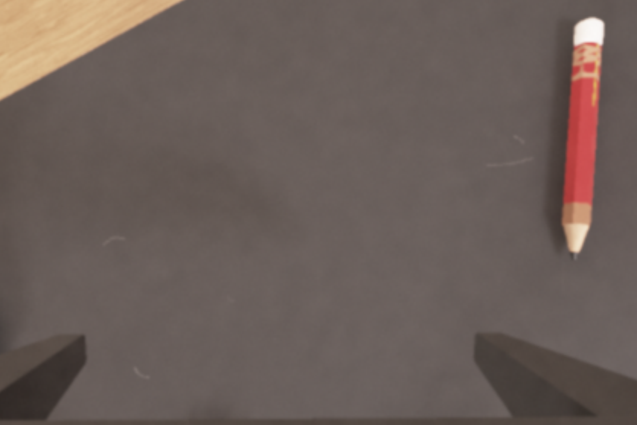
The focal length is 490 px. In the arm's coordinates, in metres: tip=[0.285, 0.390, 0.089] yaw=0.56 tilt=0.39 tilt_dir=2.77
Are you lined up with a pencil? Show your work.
Pencil: pixel (582, 133)
Where the gripper would land: (330, 326)
Error right in the image: about 0.102 m
Error up in the image: about 0.076 m
Image right, in the arm's axes = (cos(yaw), sin(yaw)) = (cos(0.56), sin(0.56)) = (0.847, 0.531)
Image up, in the arm's axes = (-sin(yaw), cos(yaw)) = (-0.531, 0.847)
Move = error right * image right + error up * image up = 0.102 * (0.847, 0.531) + 0.076 * (-0.531, 0.847) = (0.046, 0.119) m
Target = tip + move = (0.285, 0.390) + (0.046, 0.119) = (0.331, 0.509) m
Length of the move = sqrt(0.046^2 + 0.119^2) = 0.128 m
Lined up (within 0.02 m)? 0.128 >= 0.02, so no
